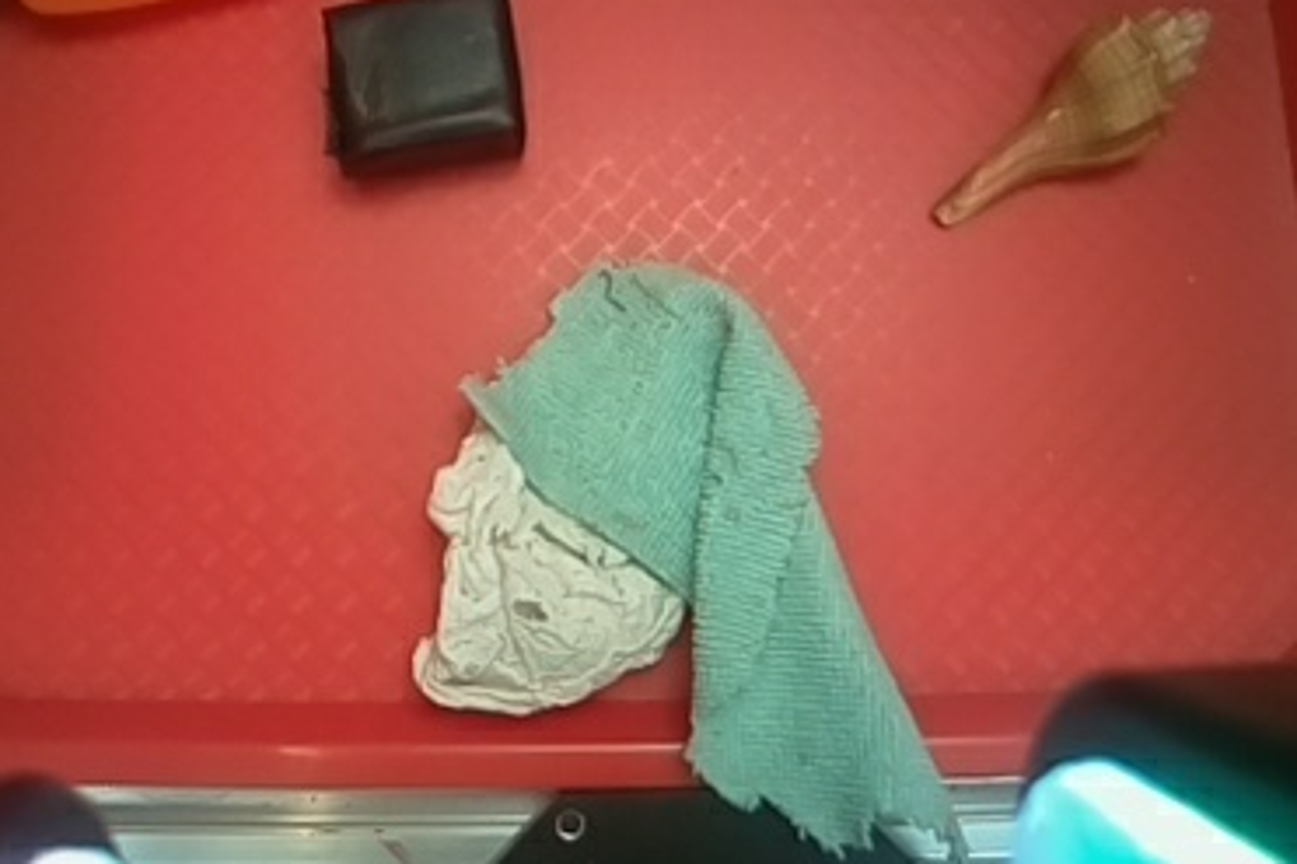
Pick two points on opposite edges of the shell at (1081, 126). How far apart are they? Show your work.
True size ≈ 2.9 cm
Edge pixels: (1042, 92), (1124, 163)
Size in the image = √((1124 − 1042)² + (163 − 92)²) = 108 px
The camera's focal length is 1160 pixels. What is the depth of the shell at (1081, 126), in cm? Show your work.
Depth = focal length × true size / size in the image = 1160 × 2.9 / 108 = 31.1 cm
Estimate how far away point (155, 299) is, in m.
0.31
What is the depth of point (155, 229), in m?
0.31
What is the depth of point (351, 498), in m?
0.30
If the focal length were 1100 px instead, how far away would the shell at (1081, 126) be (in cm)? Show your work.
Depth = focal length × true size / size in the image = 1100 × 2.9 / 108 = 29.5 cm
